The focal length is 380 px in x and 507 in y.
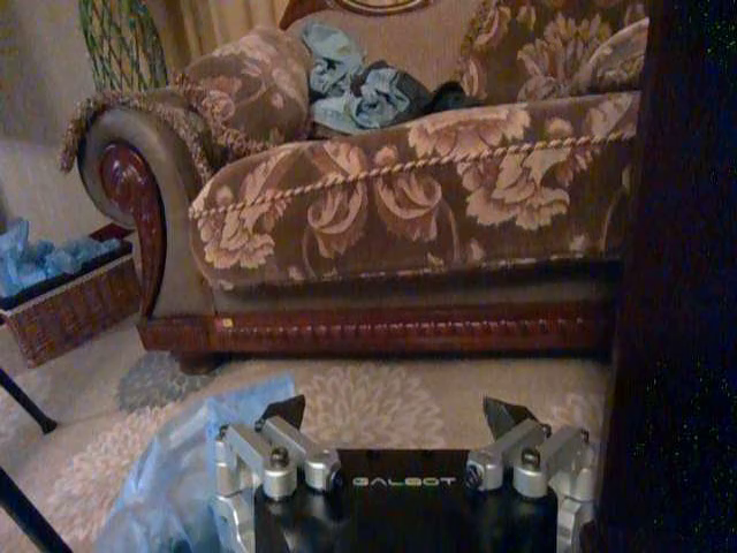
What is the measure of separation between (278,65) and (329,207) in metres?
0.524

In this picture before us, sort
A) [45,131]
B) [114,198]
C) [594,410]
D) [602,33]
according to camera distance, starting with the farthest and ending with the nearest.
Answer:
1. [45,131]
2. [602,33]
3. [114,198]
4. [594,410]

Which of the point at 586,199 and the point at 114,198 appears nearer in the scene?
the point at 586,199

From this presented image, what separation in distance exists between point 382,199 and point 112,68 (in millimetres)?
1680

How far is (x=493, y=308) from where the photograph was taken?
0.878 m

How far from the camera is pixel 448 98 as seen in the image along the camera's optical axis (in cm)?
126.1

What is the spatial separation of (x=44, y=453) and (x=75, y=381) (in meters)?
0.281

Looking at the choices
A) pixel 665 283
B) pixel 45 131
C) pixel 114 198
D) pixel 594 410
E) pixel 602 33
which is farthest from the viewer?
pixel 45 131

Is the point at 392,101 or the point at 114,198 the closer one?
the point at 114,198

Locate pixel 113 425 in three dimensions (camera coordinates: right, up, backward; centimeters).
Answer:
(-71.8, -29.3, -102.6)

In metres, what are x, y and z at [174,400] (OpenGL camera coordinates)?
(-0.568, -0.249, -1.065)

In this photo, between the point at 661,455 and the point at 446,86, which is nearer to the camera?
the point at 661,455

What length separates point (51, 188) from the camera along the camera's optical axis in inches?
81.67

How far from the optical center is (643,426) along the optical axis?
47.1cm

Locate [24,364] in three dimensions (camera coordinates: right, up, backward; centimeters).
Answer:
(-126.2, -21.8, -134.5)

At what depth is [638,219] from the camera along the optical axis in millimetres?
412

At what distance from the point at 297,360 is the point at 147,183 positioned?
52.9cm

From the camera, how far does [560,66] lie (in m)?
1.143

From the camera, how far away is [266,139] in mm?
968

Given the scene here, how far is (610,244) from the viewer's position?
0.688 m

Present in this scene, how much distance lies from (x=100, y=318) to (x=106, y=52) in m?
0.943

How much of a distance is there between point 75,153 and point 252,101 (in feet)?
1.455

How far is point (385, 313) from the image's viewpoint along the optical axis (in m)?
0.942
